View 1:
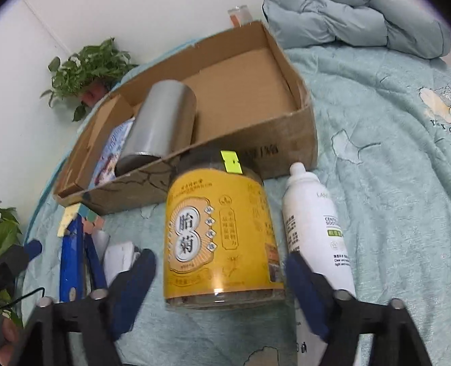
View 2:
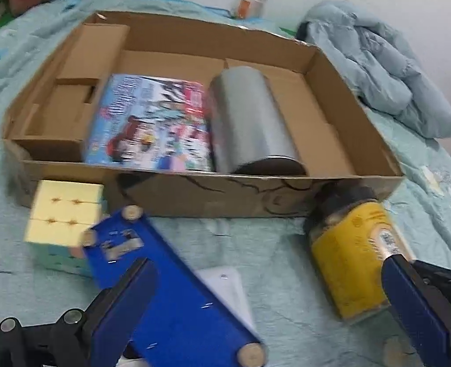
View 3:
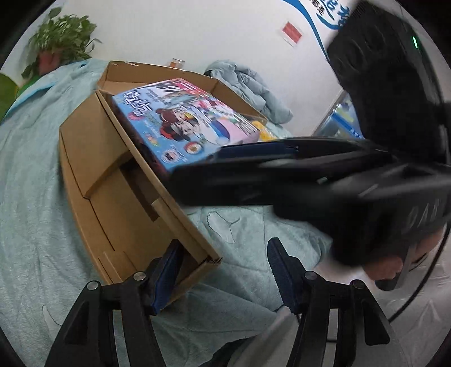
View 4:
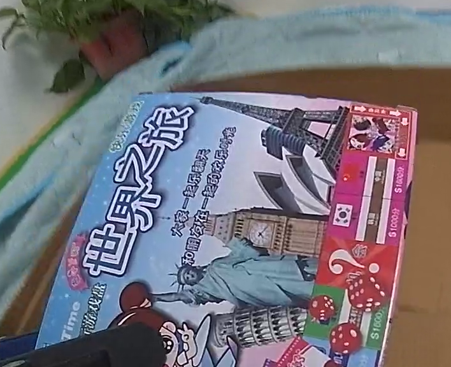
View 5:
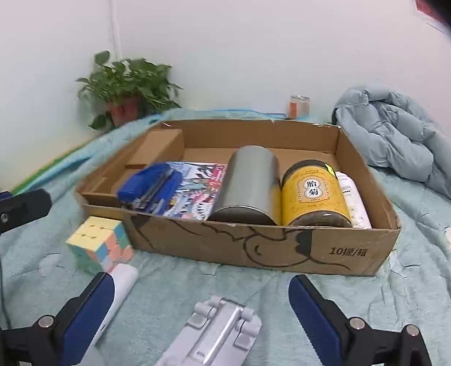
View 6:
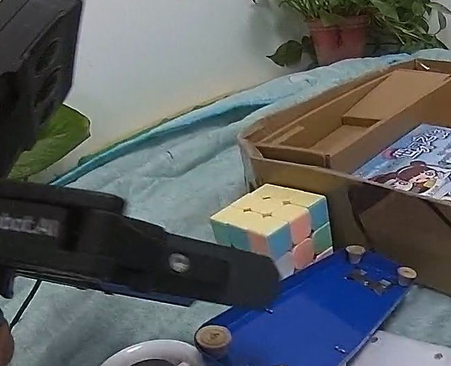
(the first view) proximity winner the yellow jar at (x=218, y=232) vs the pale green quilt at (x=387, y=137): The yellow jar
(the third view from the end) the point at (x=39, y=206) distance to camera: 17in
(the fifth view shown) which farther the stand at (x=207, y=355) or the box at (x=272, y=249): The box
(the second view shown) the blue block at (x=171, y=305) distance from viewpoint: 6in
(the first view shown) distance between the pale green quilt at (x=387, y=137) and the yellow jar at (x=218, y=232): 8in
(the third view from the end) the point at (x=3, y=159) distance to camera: 29in
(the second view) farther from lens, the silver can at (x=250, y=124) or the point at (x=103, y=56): The point at (x=103, y=56)
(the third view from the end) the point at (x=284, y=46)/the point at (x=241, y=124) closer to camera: The point at (x=241, y=124)
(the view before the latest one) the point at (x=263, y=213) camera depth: 9in
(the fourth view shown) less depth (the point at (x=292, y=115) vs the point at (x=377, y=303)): The point at (x=377, y=303)
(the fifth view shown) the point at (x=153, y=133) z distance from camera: 20in
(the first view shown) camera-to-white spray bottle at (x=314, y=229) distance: 5in
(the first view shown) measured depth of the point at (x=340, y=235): 5in
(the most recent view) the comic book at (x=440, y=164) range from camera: 13in
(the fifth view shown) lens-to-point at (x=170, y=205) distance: 12in
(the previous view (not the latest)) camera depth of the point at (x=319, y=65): 33in
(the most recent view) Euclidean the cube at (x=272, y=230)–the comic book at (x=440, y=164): 7in
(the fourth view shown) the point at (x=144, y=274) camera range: 5in
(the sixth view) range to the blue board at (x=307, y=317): 8in
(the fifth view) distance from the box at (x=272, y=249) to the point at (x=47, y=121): 36in
